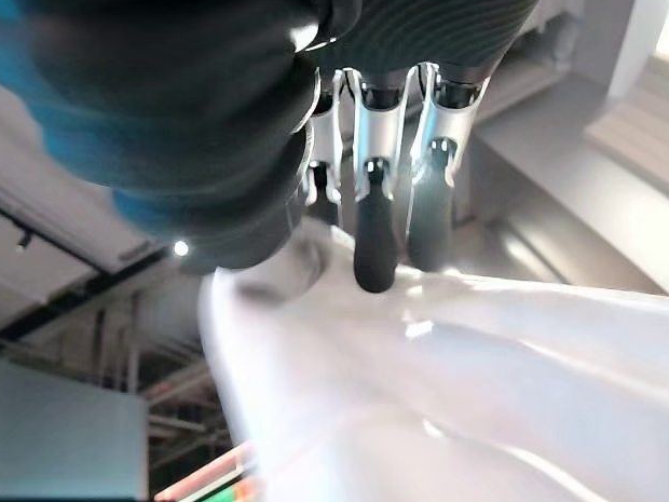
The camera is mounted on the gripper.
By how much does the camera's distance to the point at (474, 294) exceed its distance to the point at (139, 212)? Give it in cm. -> 4.6
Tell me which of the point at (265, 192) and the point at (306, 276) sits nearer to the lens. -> point at (265, 192)
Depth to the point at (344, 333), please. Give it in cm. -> 11.8
